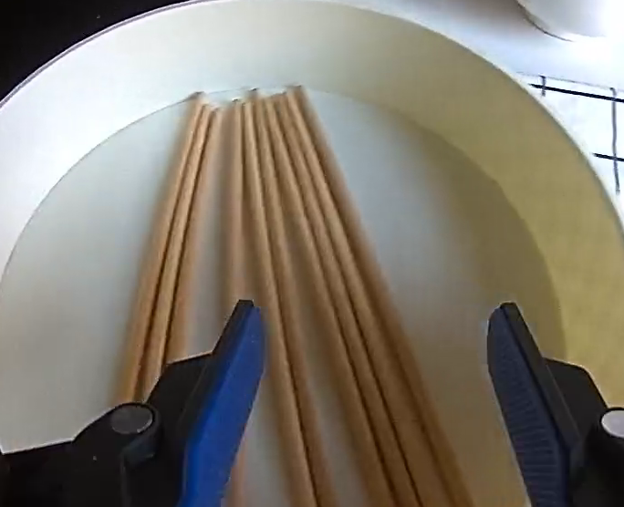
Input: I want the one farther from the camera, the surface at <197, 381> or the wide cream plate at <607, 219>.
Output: the wide cream plate at <607, 219>
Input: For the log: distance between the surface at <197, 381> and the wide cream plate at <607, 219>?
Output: 6.8 inches
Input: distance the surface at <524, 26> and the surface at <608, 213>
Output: 8.4 inches
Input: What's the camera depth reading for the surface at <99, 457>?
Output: 2.9 inches
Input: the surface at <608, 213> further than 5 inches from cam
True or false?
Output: true
